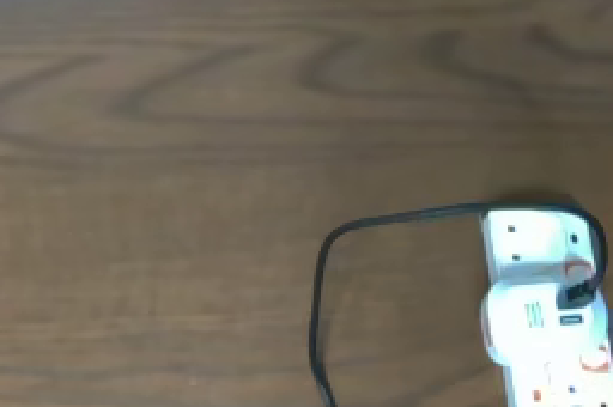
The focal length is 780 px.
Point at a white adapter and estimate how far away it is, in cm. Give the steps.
Location: (549, 341)
Edges: (505, 379), (612, 361)
Size in pixels = sqrt((612 - 505)^2 + (379 - 361)^2) = 109 px
Physical size: about 6.8 cm
Depth = focal length * physical size / size in pixels = 780 * 6.8 / 109 = 48.7 cm
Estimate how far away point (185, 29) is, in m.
0.580
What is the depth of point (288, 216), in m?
0.540
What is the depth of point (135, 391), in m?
0.514
